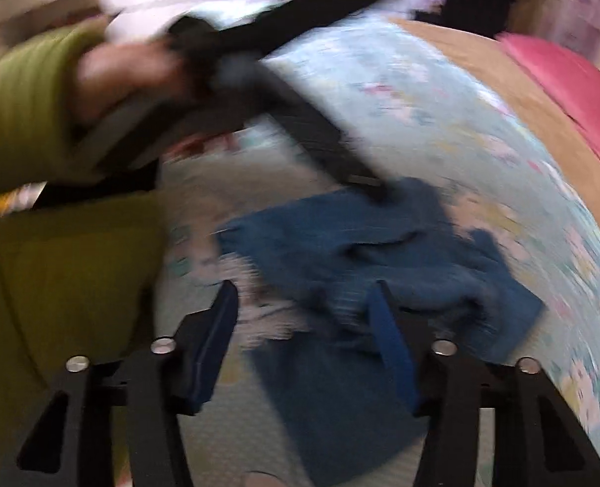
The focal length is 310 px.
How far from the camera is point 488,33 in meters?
1.03

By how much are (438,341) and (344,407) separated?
130mm

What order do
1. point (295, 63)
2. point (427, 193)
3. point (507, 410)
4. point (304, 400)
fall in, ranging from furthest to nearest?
point (295, 63), point (427, 193), point (304, 400), point (507, 410)

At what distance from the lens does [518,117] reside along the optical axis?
0.46 metres

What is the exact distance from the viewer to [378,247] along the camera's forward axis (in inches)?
8.73

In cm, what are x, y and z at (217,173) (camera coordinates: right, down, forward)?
(-8.3, -6.9, 29.4)

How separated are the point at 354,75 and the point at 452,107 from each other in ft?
0.60

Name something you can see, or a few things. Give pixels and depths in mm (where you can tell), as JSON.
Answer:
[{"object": "pants", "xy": [349, 246], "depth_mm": 218}, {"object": "green sleeve", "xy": [4, 98]}]

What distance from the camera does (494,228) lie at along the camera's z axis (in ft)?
0.97

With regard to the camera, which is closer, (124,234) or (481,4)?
(124,234)

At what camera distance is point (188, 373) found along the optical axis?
0.232 feet

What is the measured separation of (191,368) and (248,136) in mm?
305

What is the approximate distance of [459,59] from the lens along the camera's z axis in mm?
630

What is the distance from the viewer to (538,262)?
272mm

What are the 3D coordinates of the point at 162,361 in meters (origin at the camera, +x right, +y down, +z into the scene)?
(-0.036, 0.032, 0.070)

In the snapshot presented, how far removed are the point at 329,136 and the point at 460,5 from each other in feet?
5.38

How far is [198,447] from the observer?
16.0cm

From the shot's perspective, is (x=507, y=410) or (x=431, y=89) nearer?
(x=507, y=410)
